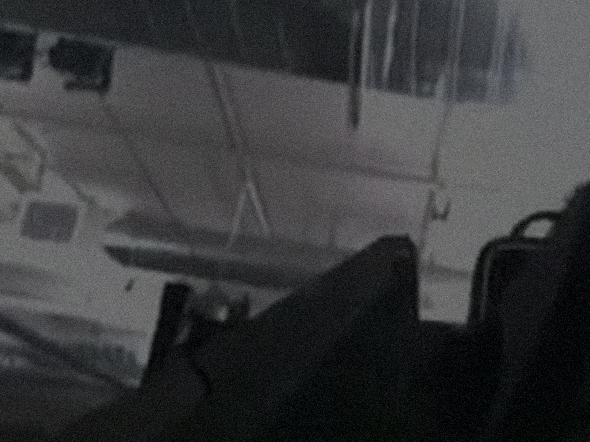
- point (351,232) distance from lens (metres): 4.38
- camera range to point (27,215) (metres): 4.62
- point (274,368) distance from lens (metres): 0.08
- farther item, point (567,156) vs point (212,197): point (212,197)
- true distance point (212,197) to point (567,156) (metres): 1.65
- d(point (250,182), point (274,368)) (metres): 4.02
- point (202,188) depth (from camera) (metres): 4.27
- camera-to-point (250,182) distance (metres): 4.09
